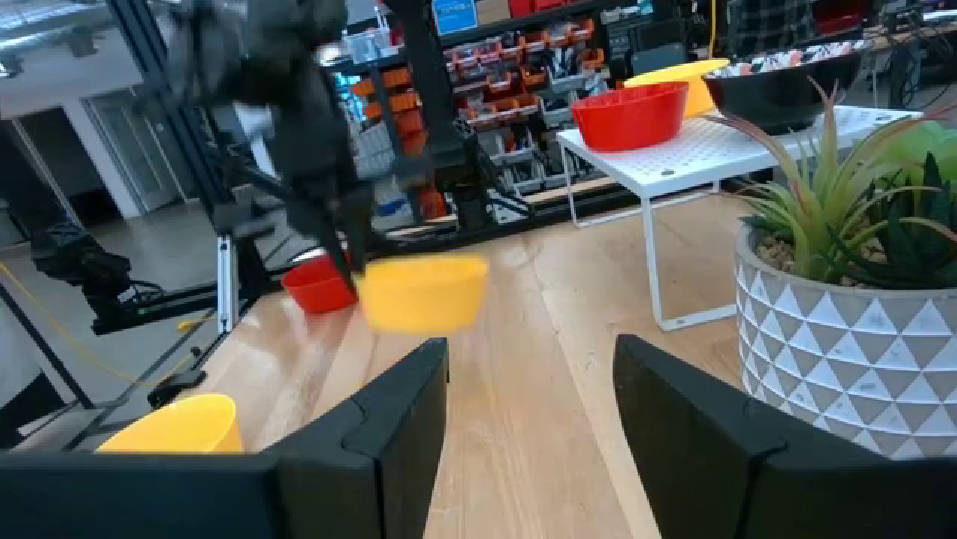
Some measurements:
If this image were split down the middle into two tiles, which tile would lack the part of the yellow bowl located at <190, 427>, right or left?
Options: right | left
right
After a vertical cut through the gripper's center, which piece, left or right, should I keep to hold on to the potted plant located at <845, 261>?
Options: right | left
right
Is the gripper's left side, from the camera's view, the side facing the potted plant?
Options: yes | no
no
